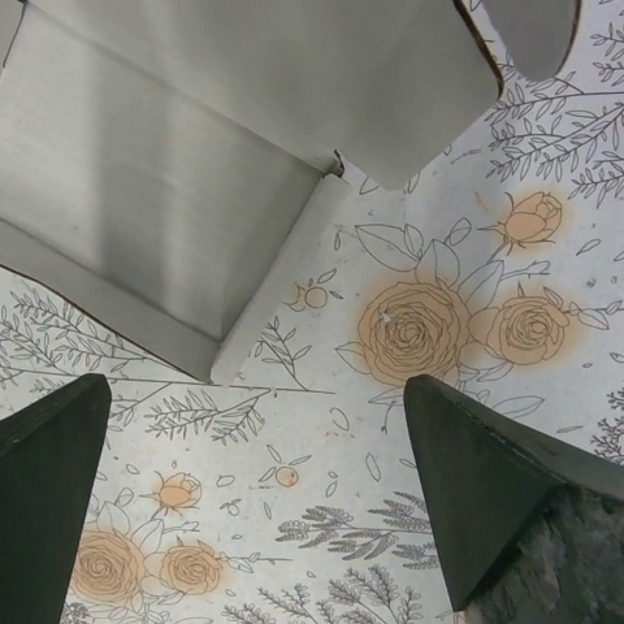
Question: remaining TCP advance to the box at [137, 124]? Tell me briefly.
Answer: Roughly 0.098 metres.

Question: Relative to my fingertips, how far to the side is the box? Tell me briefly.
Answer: Best guess: 0.042 metres to the left.

